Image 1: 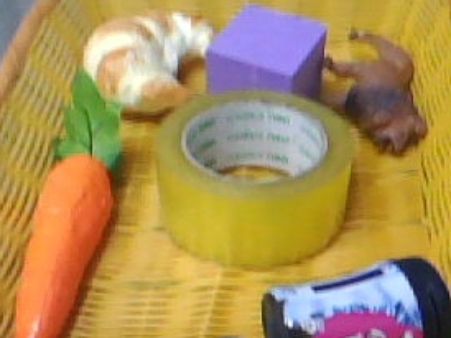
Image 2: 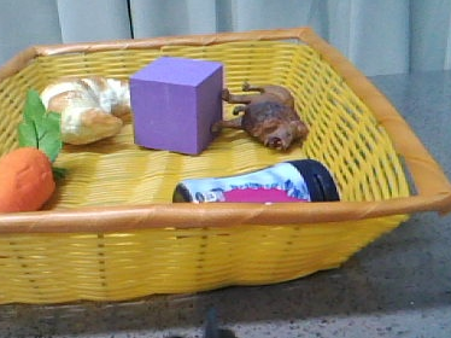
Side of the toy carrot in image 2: left.
